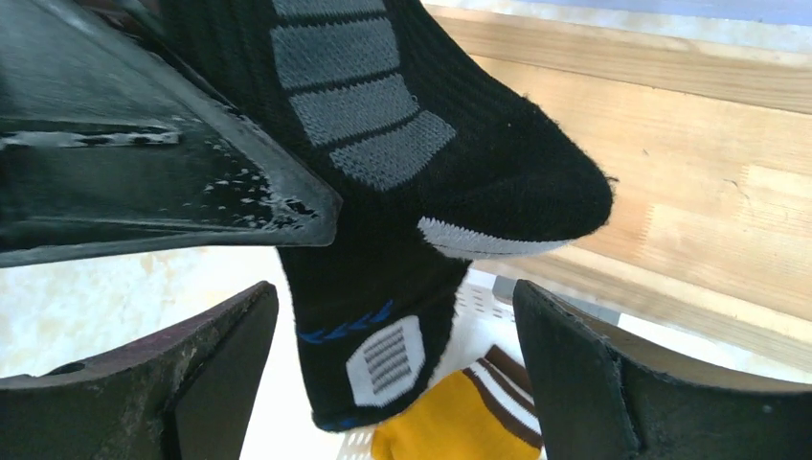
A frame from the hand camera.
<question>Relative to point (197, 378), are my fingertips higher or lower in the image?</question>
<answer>higher</answer>
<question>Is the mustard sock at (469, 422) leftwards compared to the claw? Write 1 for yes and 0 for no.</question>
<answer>0</answer>
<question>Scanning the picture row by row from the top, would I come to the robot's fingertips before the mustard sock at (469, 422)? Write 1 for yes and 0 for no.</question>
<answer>1</answer>
